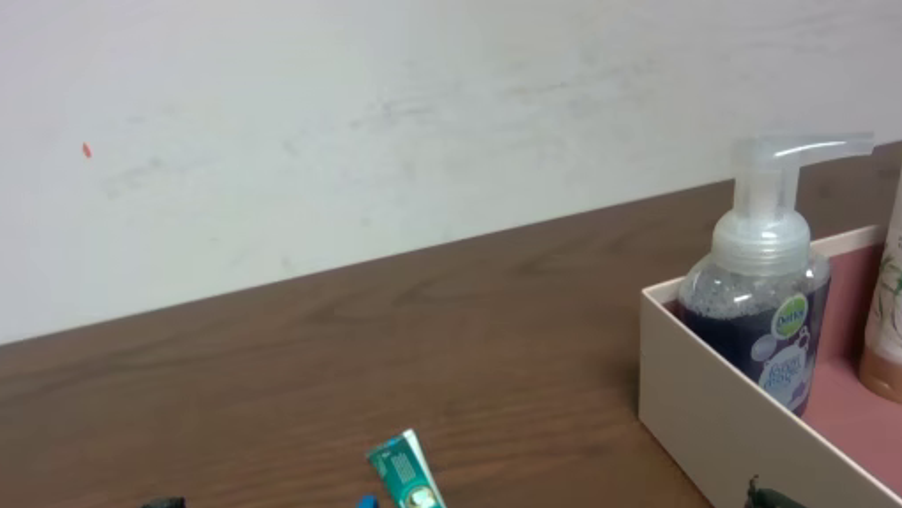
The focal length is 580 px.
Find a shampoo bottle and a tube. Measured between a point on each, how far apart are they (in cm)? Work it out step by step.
Shampoo bottle: pixel (756, 285), depth: about 26.5 cm
Tube: pixel (398, 461), depth: about 33.5 cm
Offset across the image: about 19.8 cm
Depth offset = 33.5 - 26.5 = 7.0 cm
Total distance = sqrt(offset across the image^2 + depth offset^2) = sqrt(19.8^2 + 7.0^2) = 21.0 cm
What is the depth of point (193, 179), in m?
0.548
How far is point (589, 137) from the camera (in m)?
0.606
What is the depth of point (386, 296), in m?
0.548
